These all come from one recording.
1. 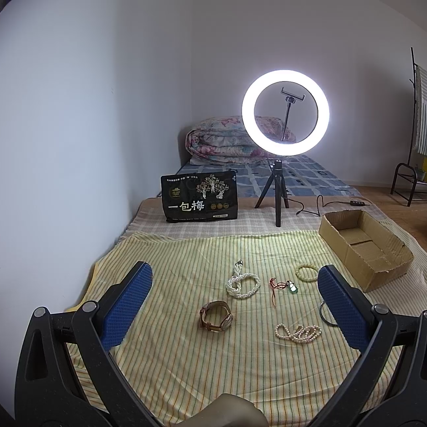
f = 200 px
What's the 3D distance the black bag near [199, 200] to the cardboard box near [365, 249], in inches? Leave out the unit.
20.3
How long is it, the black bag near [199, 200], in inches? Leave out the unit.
9.3
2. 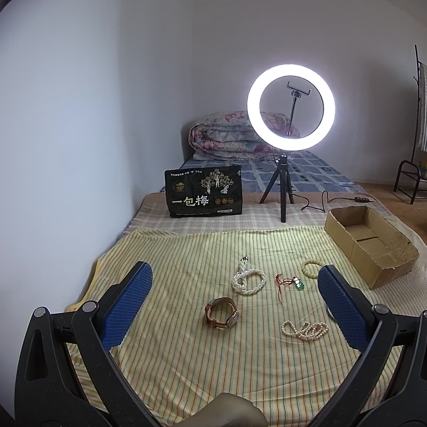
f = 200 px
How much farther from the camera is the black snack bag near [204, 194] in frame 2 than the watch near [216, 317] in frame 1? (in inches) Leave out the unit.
11.4
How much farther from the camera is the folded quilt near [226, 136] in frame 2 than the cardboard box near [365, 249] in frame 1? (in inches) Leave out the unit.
31.6
